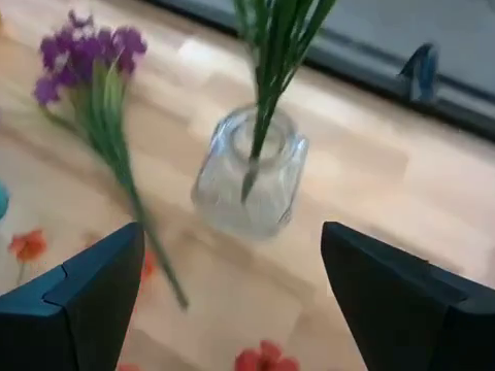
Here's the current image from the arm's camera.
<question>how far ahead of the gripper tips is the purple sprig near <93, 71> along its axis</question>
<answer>0.264 metres from the fingertips.</answer>
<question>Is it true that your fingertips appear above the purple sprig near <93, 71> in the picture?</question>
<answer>No.</answer>
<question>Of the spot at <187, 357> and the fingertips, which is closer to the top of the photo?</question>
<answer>The fingertips are nearer the top of the photo than the spot at <187, 357>.</answer>
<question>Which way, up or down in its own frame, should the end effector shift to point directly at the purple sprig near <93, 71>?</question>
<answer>The gripper should go up.</answer>
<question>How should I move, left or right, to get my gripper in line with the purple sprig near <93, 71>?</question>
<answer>That's left.</answer>
